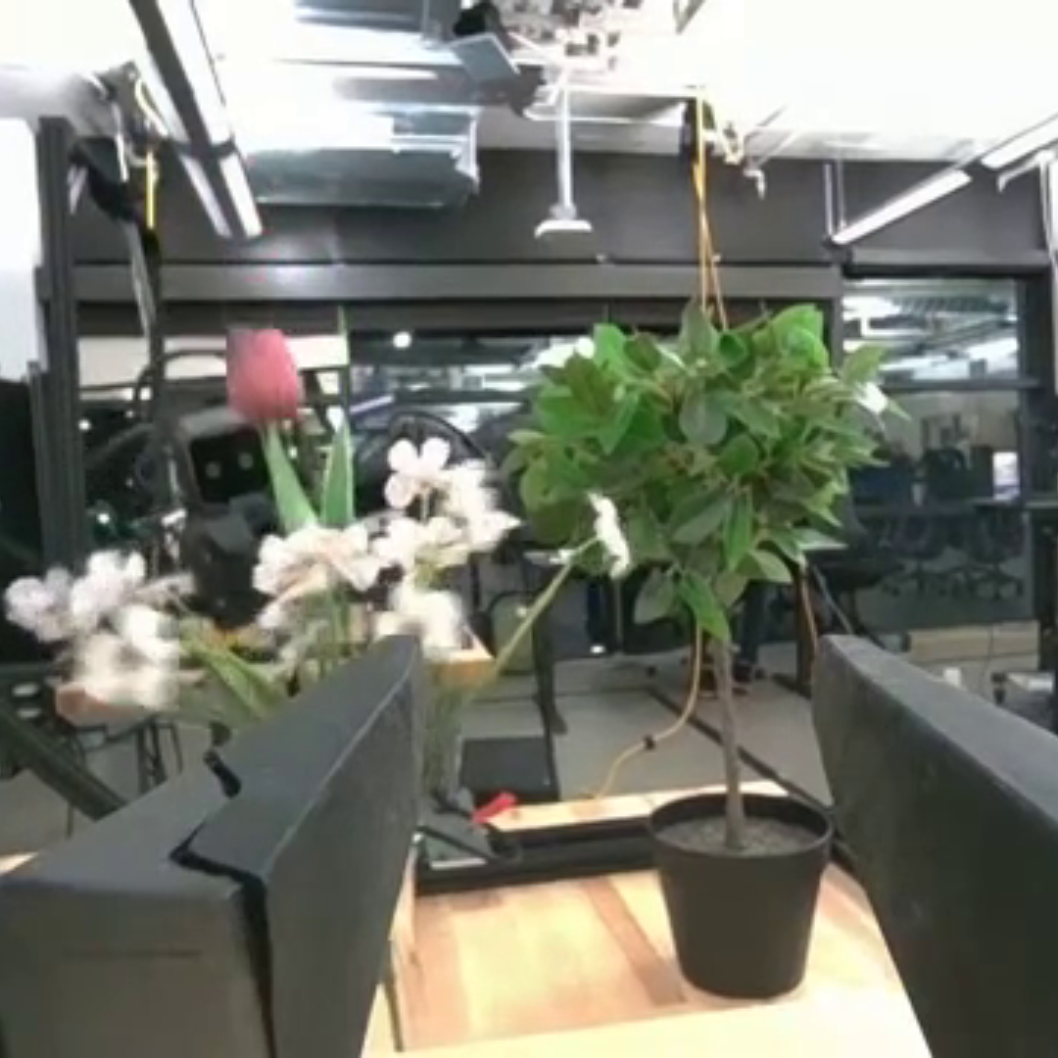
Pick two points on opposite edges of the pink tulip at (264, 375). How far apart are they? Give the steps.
Actual span ≈ 4.6 cm
Edges: (264, 330), (264, 424)
Span in the image = 424 − 330 = 94 px
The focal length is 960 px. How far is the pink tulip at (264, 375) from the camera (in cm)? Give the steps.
Distance = focal length × actual span ÷ span in the image = 960 × 4.6 ÷ 94 = 47.0 cm
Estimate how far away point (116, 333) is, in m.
4.539
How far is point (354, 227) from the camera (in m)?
4.872
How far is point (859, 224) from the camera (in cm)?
526.1
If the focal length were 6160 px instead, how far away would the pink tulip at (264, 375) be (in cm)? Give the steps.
Distance = focal length × actual span ÷ span in the image = 6160 × 4.6 ÷ 94 = 301.4 cm
